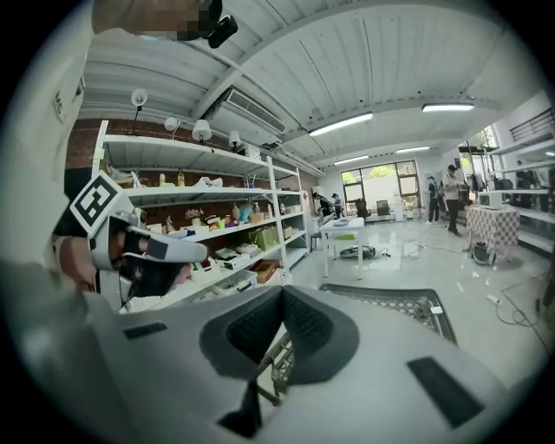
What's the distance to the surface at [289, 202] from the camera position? 117.2 in
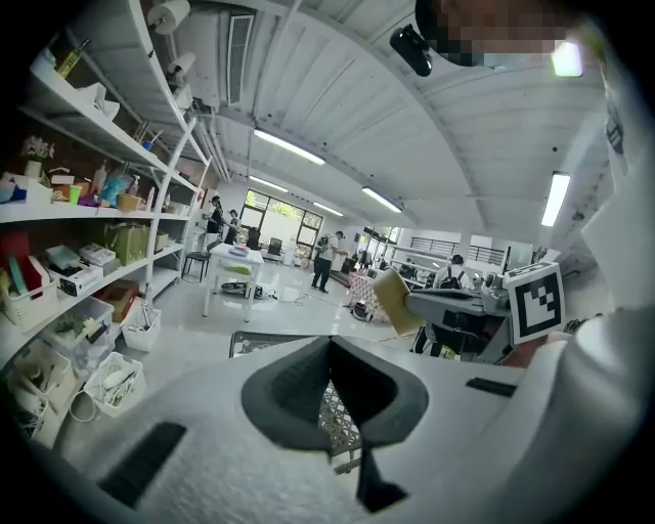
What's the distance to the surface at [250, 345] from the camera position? 22.6 in
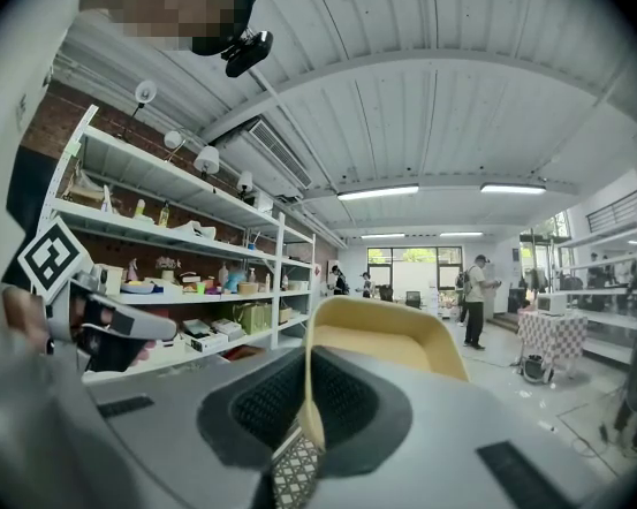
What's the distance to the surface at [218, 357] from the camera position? 46.8 in
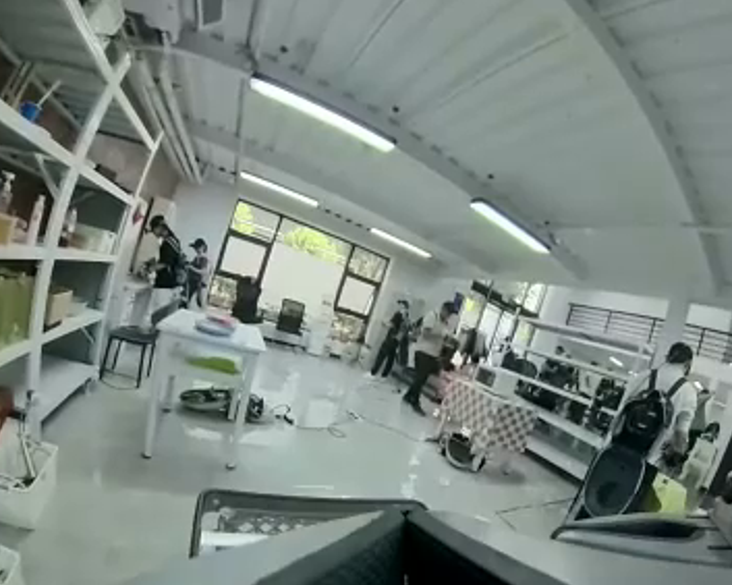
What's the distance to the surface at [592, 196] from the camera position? 99.0 in
